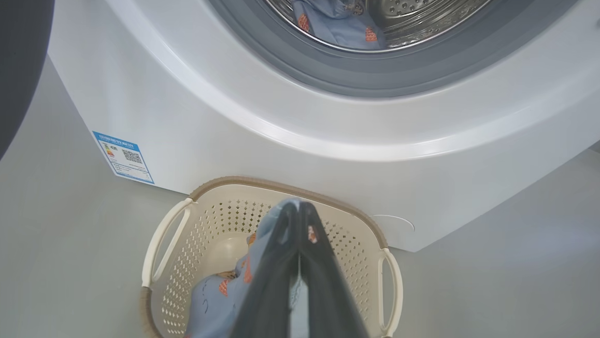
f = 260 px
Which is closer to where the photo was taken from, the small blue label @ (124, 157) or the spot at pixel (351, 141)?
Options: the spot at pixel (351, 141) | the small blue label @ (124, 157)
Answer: the spot at pixel (351, 141)
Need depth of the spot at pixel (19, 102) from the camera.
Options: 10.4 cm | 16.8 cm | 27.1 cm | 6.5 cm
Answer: 16.8 cm
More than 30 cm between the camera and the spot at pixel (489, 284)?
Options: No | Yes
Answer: Yes
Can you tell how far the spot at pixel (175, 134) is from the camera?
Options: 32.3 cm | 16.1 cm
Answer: 32.3 cm
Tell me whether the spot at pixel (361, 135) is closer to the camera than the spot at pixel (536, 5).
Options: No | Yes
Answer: No
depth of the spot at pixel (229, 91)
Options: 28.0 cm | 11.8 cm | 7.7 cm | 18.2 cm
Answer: 28.0 cm
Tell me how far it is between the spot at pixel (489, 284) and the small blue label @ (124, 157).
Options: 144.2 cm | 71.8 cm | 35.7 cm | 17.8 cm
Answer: 71.8 cm
